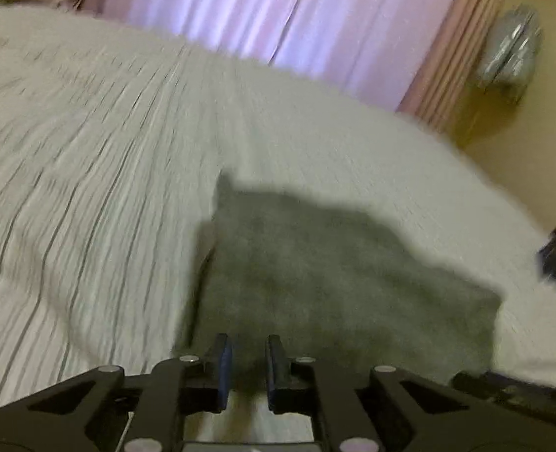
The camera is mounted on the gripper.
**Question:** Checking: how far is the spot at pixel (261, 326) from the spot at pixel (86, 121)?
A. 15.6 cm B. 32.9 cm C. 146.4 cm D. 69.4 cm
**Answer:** B

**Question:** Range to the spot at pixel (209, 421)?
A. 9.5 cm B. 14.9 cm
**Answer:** B

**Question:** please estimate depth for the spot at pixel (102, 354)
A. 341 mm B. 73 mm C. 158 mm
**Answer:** C

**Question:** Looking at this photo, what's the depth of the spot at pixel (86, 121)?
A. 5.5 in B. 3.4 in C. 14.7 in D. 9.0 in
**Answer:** C

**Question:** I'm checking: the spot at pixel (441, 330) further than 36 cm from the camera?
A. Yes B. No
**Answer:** B

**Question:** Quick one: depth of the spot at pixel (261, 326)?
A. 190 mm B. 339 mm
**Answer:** A

